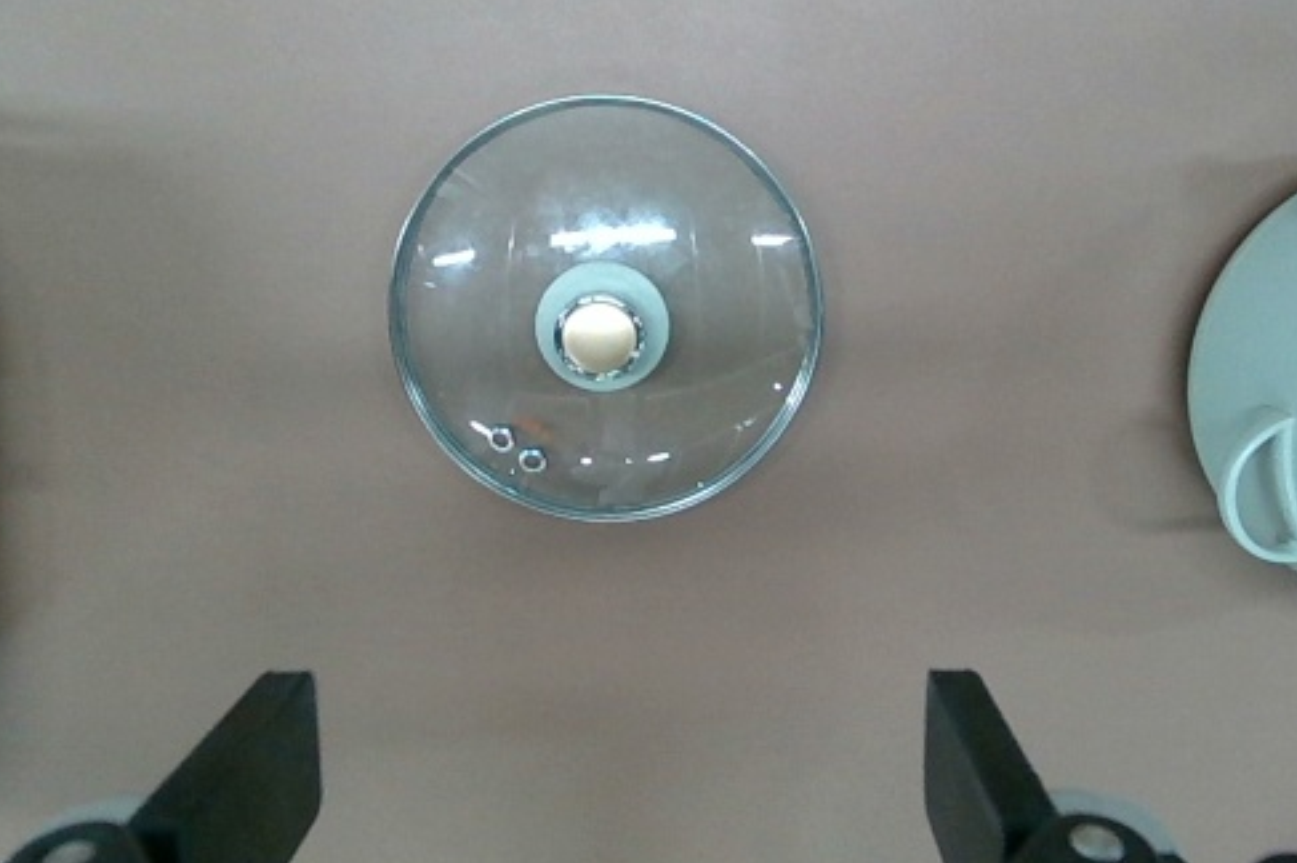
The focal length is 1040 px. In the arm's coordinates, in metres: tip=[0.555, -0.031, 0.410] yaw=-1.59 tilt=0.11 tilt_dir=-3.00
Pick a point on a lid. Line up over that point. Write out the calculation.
Lid: at (605, 312)
Going straight down, the gripper lands at: (658, 272)
Error right in the picture ≈ -0.025 m
Error up in the picture ≈ -0.010 m
Picture right, in the arm's axes = (cos(yaw), sin(yaw)) = (cos(-1.59), sin(-1.59)) = (-0.019, -1.000)
Picture up, in the arm's axes = (-sin(yaw), cos(yaw)) = (1.000, -0.019)
Move = error right × picture right + error up × picture up = -0.025 × (-0.019, -1.000) + (-0.010) × (1.000, -0.019) = (-0.010, 0.025) m
New position = tip + move = (0.555, -0.031) + (-0.010, 0.025) = (0.545, -0.006) m
Length of the move = √((-0.010)² + 0.025²) = 0.027 m
Lined up already (within 0.02 m)? 0.027 ≥ 0.02, so no
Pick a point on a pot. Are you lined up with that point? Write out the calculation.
Pot: at (1282, 387)
Going straight down, the gripper lands at: (658, 272)
Error right in the picture ≈ 0.304 m
Error up in the picture ≈ -0.049 m
Picture right, in the arm's axes = (cos(yaw), sin(yaw)) = (cos(-1.59), sin(-1.59)) = (-0.019, -1.000)
Picture up, in the arm's axes = (-sin(yaw), cos(yaw)) = (1.000, -0.019)
Move = error right × picture right + error up × picture up = 0.304 × (-0.019, -1.000) + (-0.049) × (1.000, -0.019) = (-0.055, -0.303) m
New position = tip + move = (0.555, -0.031) + (-0.055, -0.303) = (0.500, -0.334) m
Length of the move = √((-0.055)² + (-0.303)²) = 0.308 m
Lined up (within 0.02 m)? 0.308 ≥ 0.02, so no
